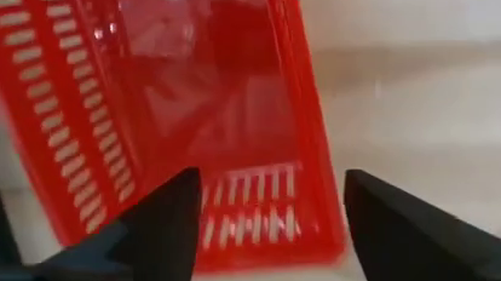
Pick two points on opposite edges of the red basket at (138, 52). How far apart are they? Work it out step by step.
Actual size ≈ 12.0 cm
Edge pixels: (3, 103), (306, 42)
Size in pixels = √((306 - 3)² + (103 - 42)²) = 309 px
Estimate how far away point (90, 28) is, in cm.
19.9
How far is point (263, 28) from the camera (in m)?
0.190
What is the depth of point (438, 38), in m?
0.185
